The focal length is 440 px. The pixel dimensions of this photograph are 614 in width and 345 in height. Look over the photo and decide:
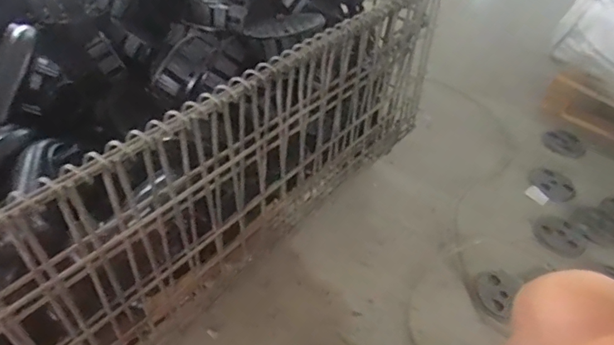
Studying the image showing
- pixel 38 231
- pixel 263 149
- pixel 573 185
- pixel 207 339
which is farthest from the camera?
pixel 573 185

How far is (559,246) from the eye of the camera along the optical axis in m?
1.094

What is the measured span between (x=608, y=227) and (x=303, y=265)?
791 mm

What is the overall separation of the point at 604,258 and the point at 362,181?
0.597 m

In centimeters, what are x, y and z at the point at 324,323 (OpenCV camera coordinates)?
(3.6, 30.7, 90.5)

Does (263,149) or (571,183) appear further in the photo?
(571,183)

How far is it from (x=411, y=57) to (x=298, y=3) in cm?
27.7

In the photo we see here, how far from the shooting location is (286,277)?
3.113 ft

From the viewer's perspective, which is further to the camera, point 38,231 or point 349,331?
point 349,331

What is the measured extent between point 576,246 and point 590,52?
0.580 meters

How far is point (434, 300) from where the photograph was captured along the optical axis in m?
0.970

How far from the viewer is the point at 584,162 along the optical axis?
4.348ft

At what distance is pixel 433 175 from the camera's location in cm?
122.9

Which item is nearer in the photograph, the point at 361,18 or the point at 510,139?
the point at 361,18

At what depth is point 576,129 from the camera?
4.747 feet

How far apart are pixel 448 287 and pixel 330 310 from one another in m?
0.279

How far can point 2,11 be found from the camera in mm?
802

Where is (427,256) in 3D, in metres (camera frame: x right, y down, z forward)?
(0.280, 0.196, 1.044)

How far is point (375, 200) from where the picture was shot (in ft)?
3.746

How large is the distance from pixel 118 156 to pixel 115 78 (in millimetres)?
416

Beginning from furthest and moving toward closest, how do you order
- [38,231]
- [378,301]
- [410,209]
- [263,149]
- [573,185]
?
[573,185] → [410,209] → [378,301] → [263,149] → [38,231]

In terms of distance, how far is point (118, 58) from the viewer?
79.0cm

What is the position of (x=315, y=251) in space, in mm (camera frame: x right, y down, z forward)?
(18, 178, 999)
